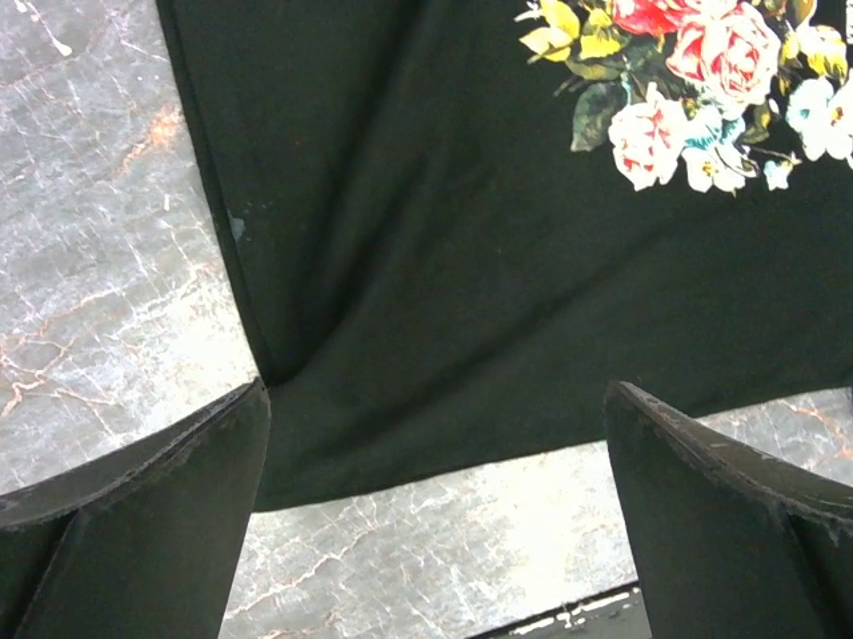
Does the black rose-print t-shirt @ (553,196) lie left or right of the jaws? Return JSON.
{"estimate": "right"}

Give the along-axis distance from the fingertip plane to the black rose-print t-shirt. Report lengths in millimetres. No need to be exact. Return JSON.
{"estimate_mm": 192}

